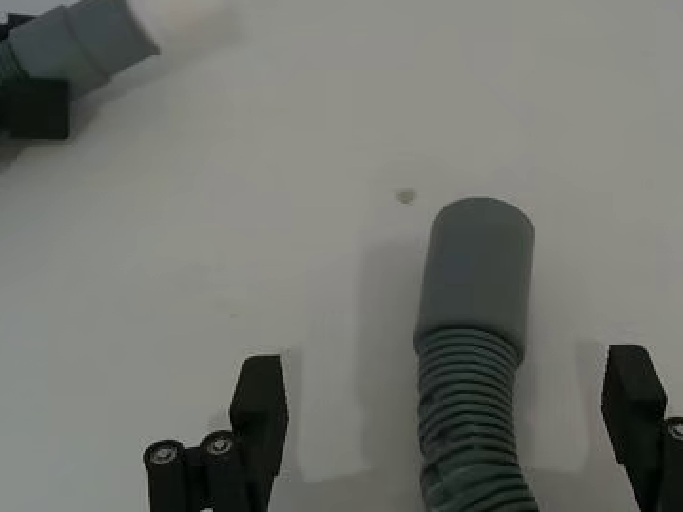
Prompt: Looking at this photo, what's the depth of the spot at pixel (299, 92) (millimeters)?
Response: 241 mm

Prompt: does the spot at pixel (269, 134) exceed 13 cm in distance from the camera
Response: yep

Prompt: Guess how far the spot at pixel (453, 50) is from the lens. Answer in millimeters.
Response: 244 mm

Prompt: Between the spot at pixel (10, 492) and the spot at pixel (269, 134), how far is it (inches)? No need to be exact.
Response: 5 in

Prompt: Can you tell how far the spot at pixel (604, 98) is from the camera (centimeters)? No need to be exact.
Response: 23 cm

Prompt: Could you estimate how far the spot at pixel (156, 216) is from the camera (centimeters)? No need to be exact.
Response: 22 cm

